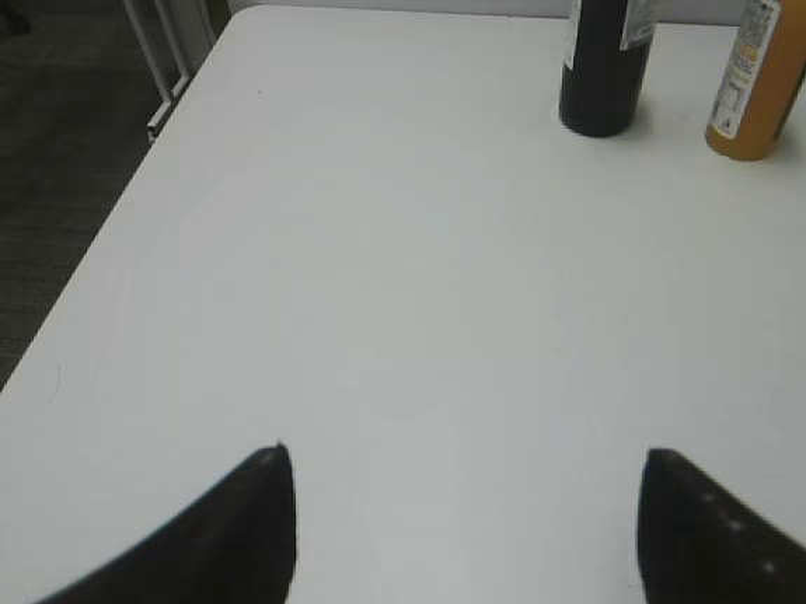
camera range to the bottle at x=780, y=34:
44.0cm
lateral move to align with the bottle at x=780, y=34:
20.4cm to the right
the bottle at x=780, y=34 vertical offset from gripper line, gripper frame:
8.3cm up
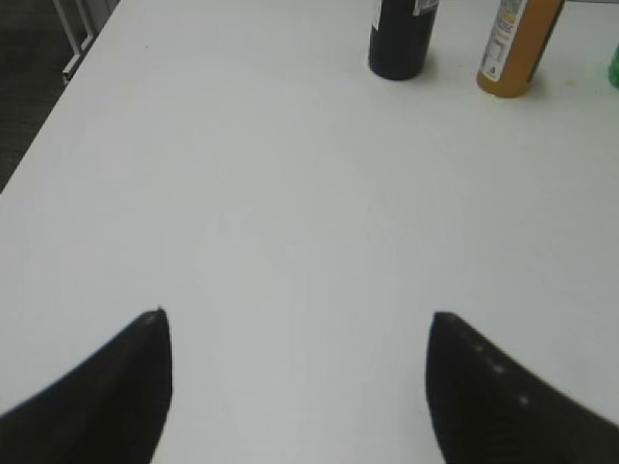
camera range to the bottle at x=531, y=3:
44.1cm
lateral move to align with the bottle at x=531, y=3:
20.5cm to the right
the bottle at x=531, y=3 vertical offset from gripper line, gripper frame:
8.3cm up
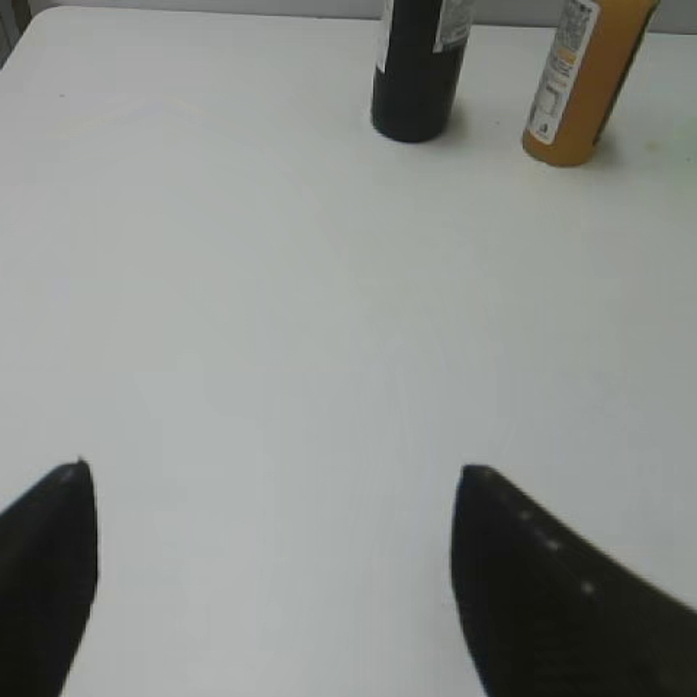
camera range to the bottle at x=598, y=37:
44.1cm
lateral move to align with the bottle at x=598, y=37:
20.5cm to the right
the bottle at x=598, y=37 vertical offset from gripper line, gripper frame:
8.2cm up
